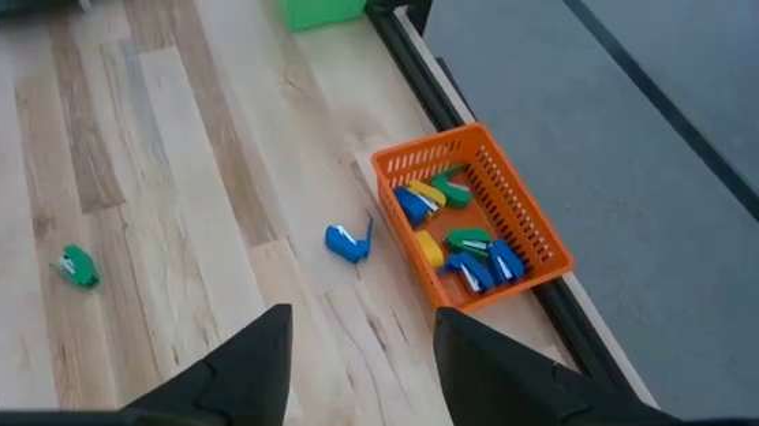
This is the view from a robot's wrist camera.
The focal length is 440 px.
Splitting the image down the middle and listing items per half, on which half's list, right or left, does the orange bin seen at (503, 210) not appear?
Left.
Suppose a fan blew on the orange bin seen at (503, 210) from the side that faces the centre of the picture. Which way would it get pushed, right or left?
Right.
